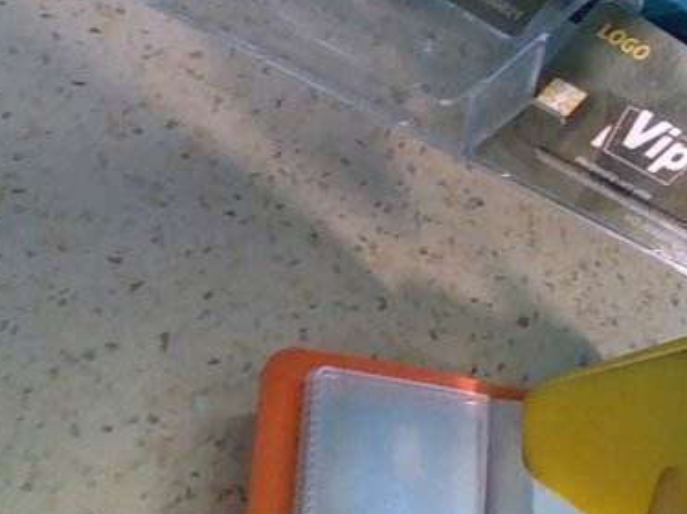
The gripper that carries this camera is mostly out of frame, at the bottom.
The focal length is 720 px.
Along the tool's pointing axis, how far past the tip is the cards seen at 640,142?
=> Estimated 12.8 cm.
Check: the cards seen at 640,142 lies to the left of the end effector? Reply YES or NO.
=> NO.
